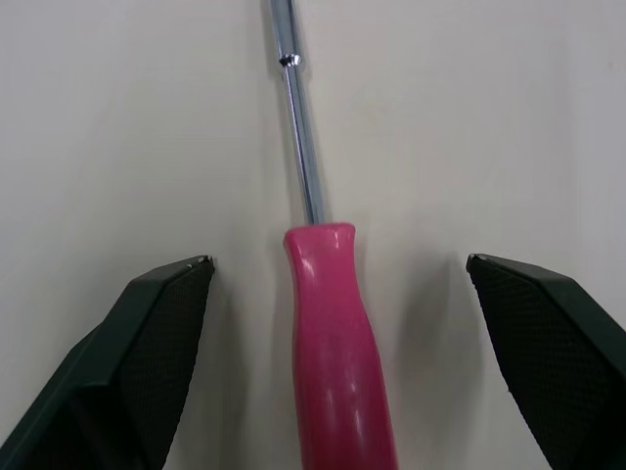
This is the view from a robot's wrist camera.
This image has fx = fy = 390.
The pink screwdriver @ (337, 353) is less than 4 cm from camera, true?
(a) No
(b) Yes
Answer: a
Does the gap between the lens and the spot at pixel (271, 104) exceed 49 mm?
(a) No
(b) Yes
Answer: b
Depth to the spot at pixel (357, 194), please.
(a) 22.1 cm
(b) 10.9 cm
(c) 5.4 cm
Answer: b
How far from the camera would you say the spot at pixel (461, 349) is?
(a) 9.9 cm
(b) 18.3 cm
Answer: a
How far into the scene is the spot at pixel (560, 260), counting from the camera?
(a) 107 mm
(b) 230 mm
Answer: a
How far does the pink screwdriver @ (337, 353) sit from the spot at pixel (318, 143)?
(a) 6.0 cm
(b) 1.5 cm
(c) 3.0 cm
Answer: a
